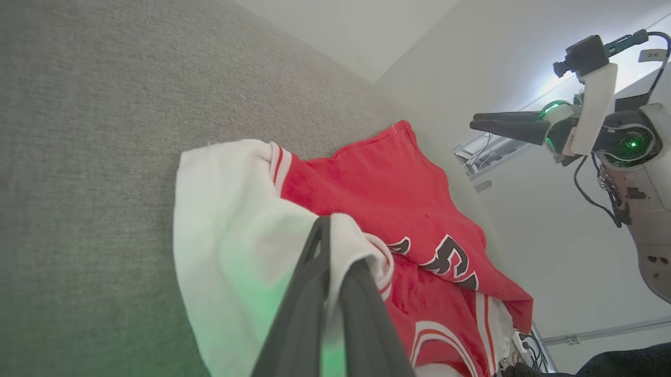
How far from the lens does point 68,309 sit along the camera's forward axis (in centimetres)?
8.3

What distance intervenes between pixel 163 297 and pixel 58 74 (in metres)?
0.114

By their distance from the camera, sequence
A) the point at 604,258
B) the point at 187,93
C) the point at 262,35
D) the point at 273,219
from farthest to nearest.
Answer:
1. the point at 604,258
2. the point at 262,35
3. the point at 187,93
4. the point at 273,219

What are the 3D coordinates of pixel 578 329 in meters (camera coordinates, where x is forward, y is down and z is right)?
(1.070, 0.568, 1.062)

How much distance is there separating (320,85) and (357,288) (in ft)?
0.851

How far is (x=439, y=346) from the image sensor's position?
18.9cm

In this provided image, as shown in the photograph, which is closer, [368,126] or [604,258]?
[368,126]

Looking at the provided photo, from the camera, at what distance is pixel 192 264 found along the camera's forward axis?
4.32 inches

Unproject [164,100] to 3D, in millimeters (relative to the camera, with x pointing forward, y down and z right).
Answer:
(141, -55, -96)

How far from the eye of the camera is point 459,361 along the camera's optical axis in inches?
7.69

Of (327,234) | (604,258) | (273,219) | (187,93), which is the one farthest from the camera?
(604,258)

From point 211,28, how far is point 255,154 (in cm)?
14.1

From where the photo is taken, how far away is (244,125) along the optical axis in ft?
0.567

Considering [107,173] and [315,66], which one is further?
[315,66]

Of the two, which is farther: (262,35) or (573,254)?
(573,254)

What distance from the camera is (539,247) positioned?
1.177 meters

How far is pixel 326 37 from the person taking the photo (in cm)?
56.2

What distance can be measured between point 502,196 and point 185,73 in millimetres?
1421

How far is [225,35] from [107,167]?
161 millimetres

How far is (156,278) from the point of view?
0.343 ft

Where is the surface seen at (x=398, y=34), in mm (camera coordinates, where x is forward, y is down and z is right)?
(617, -403, 153)

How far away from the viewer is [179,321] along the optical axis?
4.14 inches

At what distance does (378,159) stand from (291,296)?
0.215 meters
